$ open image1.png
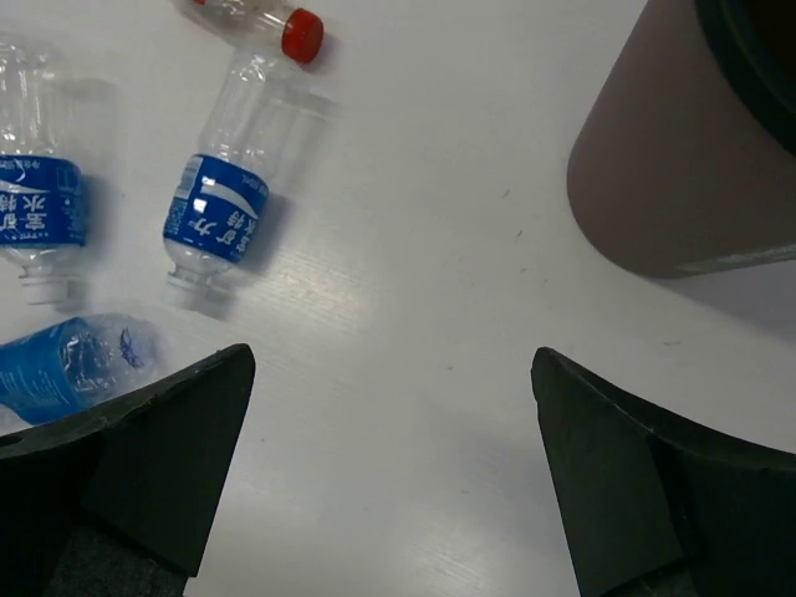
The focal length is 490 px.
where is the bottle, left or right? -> left
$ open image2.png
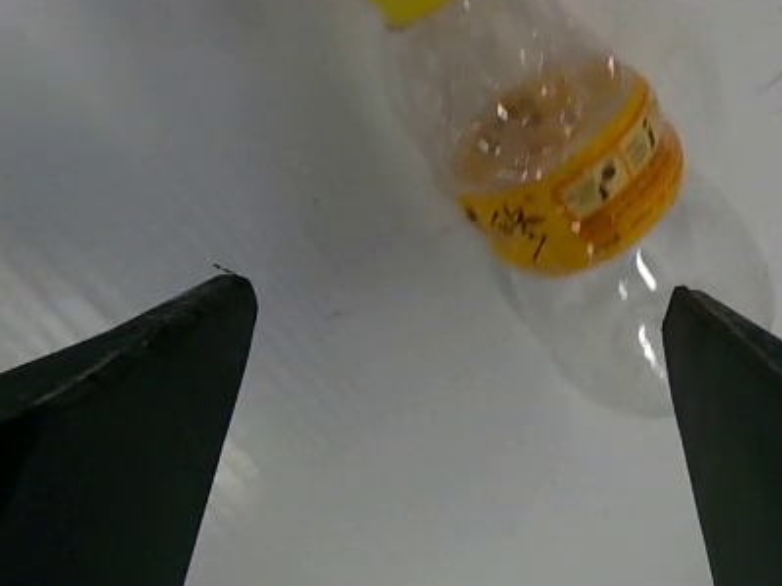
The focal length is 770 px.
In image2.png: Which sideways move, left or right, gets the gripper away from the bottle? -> left
